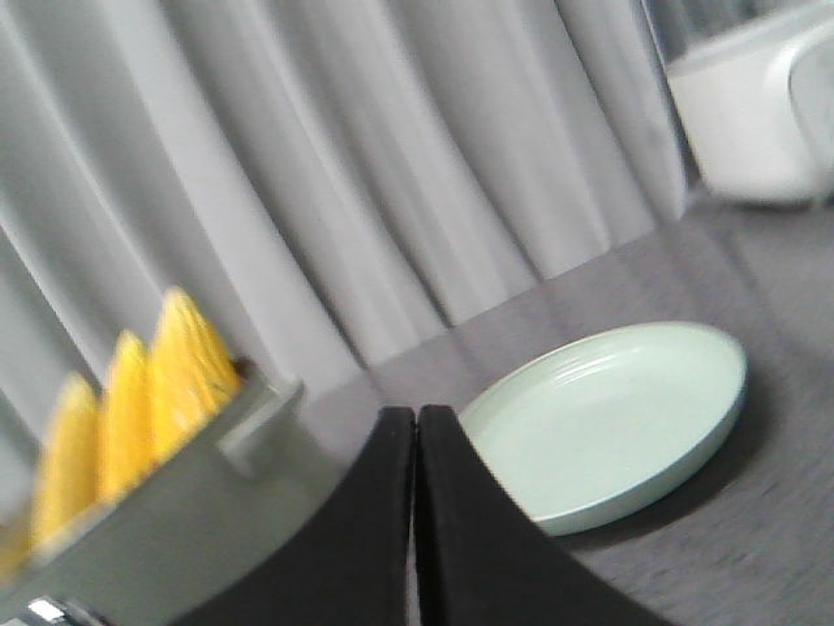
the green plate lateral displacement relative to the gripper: Right by 11.0 centimetres
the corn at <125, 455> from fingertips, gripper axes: Left by 20.6 centimetres, down by 20.4 centimetres, forward by 29.2 centimetres
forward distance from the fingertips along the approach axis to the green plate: 23.9 centimetres
